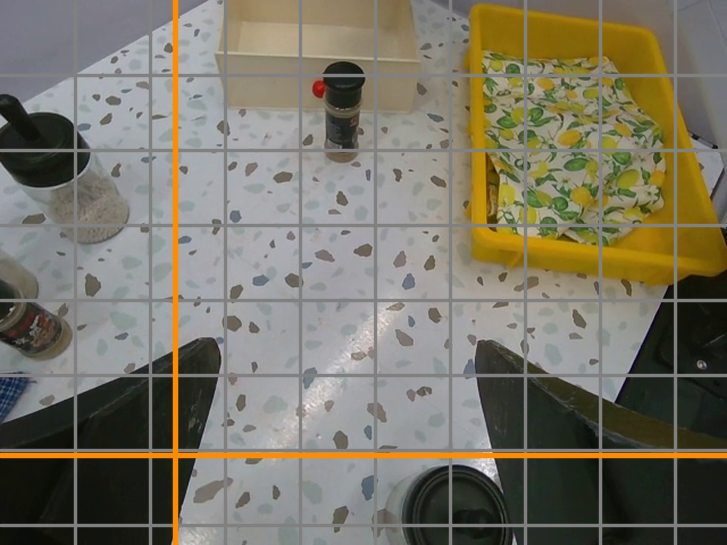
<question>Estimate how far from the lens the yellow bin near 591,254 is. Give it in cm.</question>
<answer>40.4 centimeters</answer>
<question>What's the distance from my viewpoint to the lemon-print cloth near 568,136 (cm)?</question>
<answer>48.7 centimeters</answer>
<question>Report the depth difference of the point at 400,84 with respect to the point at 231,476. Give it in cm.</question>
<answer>16.7 centimeters</answer>
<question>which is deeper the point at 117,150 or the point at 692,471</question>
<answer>The point at 117,150</answer>
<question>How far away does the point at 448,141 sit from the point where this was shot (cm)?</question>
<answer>53.9 centimeters</answer>
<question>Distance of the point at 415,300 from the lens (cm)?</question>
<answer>43.6 centimeters</answer>
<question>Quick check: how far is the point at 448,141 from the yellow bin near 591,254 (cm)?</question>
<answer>22.5 centimeters</answer>
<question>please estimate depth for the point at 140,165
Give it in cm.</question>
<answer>48.2 centimeters</answer>
